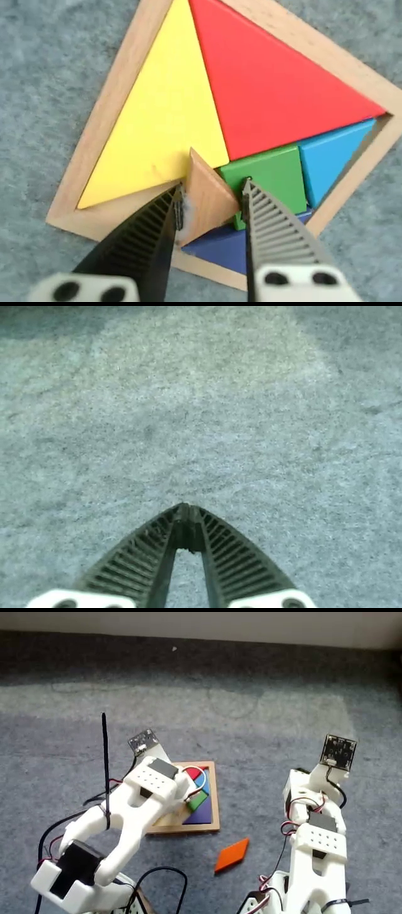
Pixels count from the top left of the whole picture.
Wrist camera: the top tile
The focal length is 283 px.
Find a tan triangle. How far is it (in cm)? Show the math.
Location: (204, 185)
Endpoints: (187, 198), (238, 206)
Size in pixels = √((238 − 187)² + (206 − 198)²) = 52 px
Actual size ≈ 2.2 cm
Depth = focal length × actual size / size in pixels = 283 × 2.2 / 52 = 12.0 cm
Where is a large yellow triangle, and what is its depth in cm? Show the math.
Location: (166, 126)
Endpoints: (126, 101), (226, 148)
Size in pixels = √((226 − 126)² + (148 − 101)²) = 110 px
Actual size ≈ 4.4 cm
Depth = focal length × actual size / size in pixels = 283 × 4.4 / 110 = 11.3 cm
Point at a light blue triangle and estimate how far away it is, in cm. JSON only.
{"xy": [330, 158], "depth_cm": 12.5}
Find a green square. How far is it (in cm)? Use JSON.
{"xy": [267, 177], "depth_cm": 12.4}
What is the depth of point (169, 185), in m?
0.128
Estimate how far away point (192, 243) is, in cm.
13.6
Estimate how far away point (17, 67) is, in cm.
10.8
